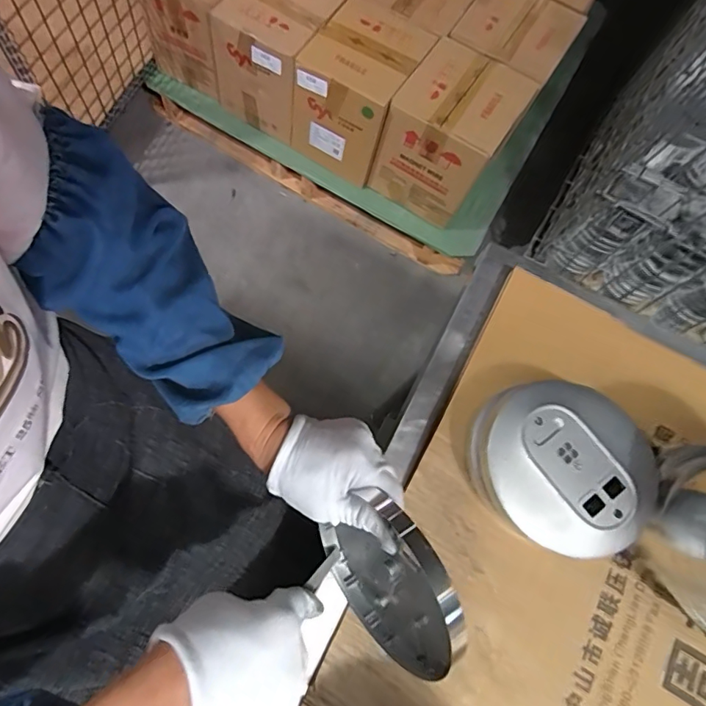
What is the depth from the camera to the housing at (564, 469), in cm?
39.9
